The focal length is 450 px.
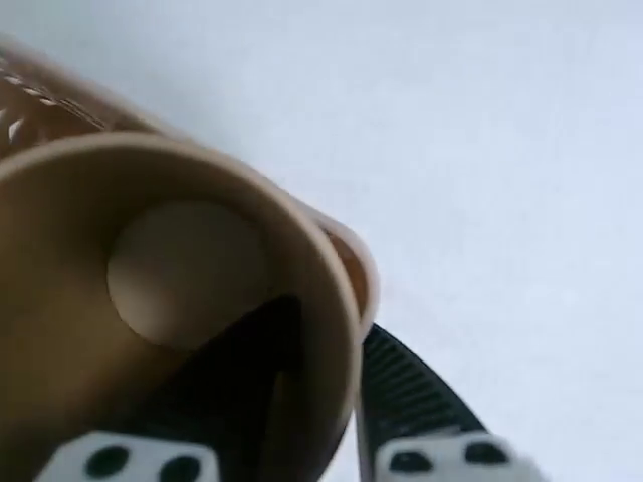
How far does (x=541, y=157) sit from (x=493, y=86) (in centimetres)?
4.7

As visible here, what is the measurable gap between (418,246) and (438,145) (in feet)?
0.18

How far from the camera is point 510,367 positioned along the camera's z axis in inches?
10.00

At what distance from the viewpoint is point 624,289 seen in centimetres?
25.8

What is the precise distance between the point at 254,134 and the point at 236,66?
1.40 inches

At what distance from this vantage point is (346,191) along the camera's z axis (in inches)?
9.57

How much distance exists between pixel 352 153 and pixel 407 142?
31 millimetres

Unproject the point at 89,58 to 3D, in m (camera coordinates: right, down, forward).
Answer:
(-0.122, -0.092, 0.229)

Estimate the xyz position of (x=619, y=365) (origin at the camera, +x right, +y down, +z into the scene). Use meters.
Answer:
(0.164, 0.071, 0.259)

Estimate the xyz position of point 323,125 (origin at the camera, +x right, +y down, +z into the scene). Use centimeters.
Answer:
(-0.5, -6.2, 24.1)

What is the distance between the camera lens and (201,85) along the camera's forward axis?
0.23 m

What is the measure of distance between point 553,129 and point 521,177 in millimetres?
32

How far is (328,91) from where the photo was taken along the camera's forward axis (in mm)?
241

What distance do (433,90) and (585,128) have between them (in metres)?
0.09

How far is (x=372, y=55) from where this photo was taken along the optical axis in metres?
0.24

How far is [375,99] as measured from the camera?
0.797 feet

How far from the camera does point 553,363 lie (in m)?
0.26

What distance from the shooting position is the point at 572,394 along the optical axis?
0.845 feet
